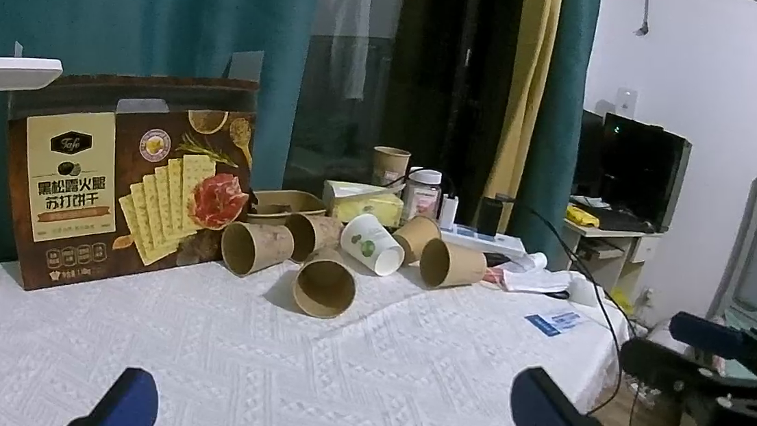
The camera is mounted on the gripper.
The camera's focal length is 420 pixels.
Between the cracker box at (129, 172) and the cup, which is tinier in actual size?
The cup

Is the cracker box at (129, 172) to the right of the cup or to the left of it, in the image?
Left

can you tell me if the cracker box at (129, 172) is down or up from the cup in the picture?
Up

